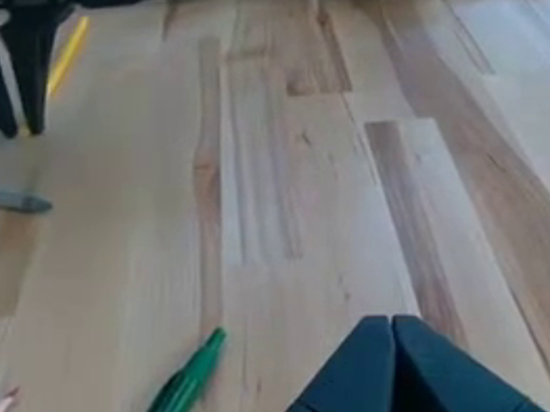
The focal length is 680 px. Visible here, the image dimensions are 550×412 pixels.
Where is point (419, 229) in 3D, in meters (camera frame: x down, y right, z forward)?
(0.012, 0.073, 0.337)

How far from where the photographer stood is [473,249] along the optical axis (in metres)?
0.322

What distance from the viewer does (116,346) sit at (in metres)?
0.292

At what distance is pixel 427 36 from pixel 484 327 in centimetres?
28.1

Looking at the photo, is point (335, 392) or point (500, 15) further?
point (500, 15)

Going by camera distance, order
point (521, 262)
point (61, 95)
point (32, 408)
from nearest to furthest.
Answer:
point (32, 408) < point (521, 262) < point (61, 95)

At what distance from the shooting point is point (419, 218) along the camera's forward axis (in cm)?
34.3

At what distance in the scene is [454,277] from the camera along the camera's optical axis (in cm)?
30.9

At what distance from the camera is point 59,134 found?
424 millimetres

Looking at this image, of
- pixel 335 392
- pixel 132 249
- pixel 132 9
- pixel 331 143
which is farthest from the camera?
pixel 132 9

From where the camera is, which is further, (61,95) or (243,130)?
(61,95)

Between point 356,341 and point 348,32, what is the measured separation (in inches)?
17.54

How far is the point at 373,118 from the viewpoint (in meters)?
0.419

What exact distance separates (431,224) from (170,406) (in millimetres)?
159

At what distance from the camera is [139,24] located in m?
0.541

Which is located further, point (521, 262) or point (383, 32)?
point (383, 32)

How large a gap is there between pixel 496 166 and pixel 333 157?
9.2 cm

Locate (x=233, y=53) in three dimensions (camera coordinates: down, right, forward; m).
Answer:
(-0.109, -0.028, 0.496)

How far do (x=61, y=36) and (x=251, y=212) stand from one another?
0.866 ft

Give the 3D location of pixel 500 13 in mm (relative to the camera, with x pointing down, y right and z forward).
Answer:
(-151, 178, 522)

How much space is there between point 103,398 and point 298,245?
0.115 m

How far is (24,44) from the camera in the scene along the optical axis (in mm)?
398

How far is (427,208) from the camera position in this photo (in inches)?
13.76
